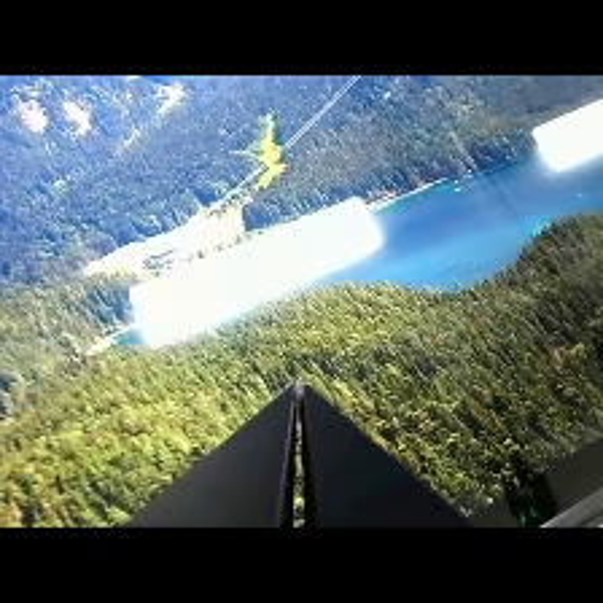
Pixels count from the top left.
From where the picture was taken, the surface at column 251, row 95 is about 0.50 m away.
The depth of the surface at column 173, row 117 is 0.48 m.
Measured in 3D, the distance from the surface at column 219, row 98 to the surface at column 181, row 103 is 0.03 m.
